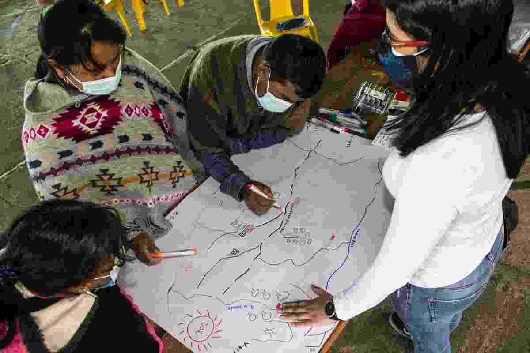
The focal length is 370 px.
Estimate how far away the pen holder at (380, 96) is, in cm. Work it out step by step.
Endpoints: (354, 97), (409, 100)
Actual size: about 27.8 cm
Size in pixels = sqrt((409 - 354)^2 + (100 - 97)^2) = 55 px
Distance = focal length * actual size / size in pixels = 370 * 27.8 / 55 = 187.0 cm
